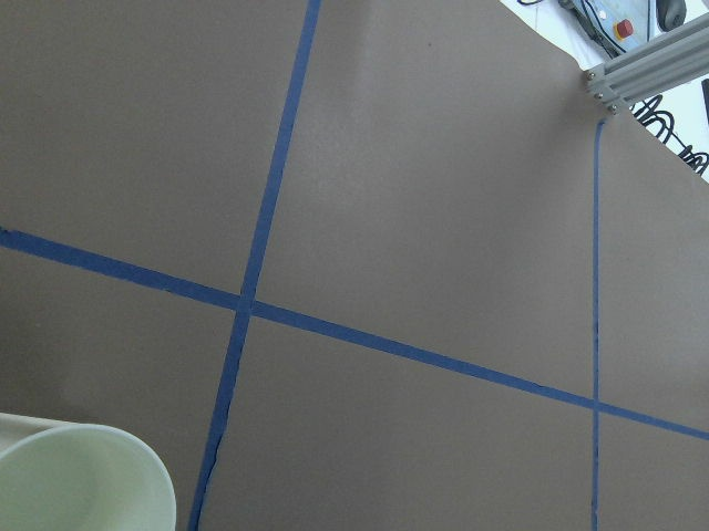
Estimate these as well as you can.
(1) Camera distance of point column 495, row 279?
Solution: 47.3 centimeters
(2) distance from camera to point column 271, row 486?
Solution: 31.7 centimeters
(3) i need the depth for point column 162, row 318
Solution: 29.5 centimeters
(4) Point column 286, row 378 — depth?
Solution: 33.4 centimeters
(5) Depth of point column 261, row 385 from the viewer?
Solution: 32.4 centimeters
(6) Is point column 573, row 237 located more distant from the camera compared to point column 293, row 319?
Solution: yes
